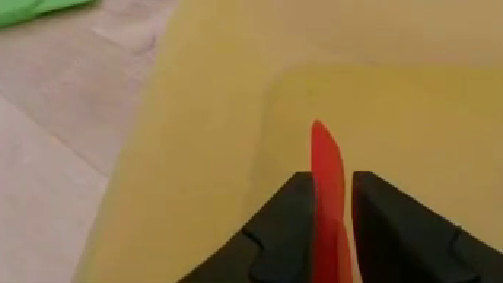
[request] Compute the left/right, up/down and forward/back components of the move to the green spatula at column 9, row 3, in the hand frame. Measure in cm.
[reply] Left: 14.4 cm / up: 2.5 cm / forward: 13.6 cm
